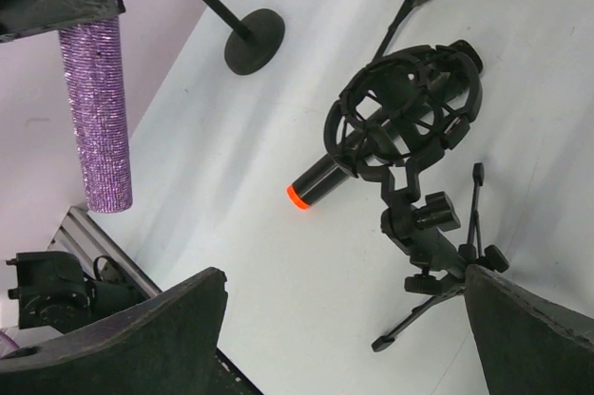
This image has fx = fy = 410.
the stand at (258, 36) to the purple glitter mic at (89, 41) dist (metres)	0.357
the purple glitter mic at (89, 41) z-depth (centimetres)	29.1
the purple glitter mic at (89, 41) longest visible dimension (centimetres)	14.8
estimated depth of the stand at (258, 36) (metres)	0.611
